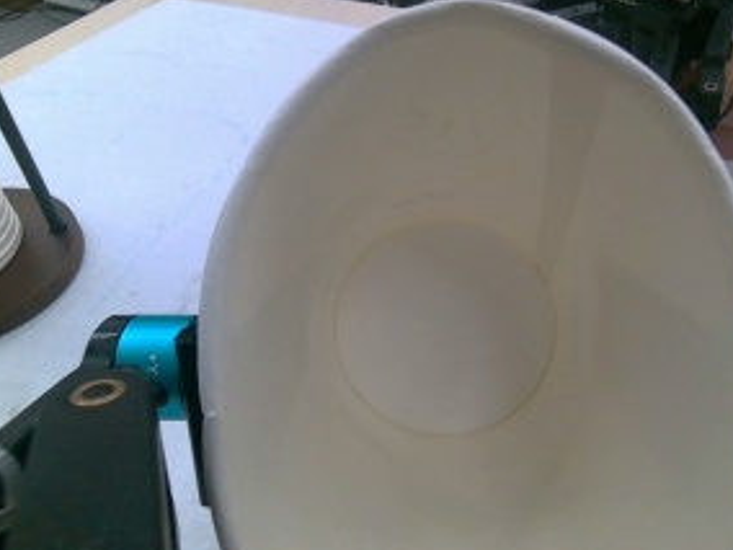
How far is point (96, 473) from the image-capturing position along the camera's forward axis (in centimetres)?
5.8

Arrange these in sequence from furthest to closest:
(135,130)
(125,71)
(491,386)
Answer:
1. (125,71)
2. (135,130)
3. (491,386)

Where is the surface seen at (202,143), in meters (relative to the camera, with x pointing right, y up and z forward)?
(-0.106, 0.086, 0.373)

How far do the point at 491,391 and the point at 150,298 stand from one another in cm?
20.9

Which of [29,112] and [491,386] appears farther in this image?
[29,112]

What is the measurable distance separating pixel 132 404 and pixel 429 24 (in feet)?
0.21

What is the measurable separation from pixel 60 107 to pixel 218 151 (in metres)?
0.13

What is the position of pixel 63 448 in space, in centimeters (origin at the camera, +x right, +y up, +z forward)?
(-3.2, -1.8, 6.1)

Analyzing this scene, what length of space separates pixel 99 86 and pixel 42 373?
0.26 m

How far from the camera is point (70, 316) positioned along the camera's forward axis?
26.6 centimetres

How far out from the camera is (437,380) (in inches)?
4.40

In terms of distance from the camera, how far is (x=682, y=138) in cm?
7.5

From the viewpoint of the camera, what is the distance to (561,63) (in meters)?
0.08

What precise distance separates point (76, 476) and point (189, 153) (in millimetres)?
331

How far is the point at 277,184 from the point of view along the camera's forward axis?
8.2cm

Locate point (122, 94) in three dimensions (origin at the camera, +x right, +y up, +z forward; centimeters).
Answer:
(-17.5, 13.1, 41.7)

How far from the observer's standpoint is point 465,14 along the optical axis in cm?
7.9

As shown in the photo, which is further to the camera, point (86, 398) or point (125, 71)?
point (125, 71)

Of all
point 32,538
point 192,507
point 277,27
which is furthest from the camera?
point 277,27

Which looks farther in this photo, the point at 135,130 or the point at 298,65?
the point at 298,65

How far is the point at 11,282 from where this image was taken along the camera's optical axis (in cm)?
26.7

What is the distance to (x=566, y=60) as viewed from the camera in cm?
8.0

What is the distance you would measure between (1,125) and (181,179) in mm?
107
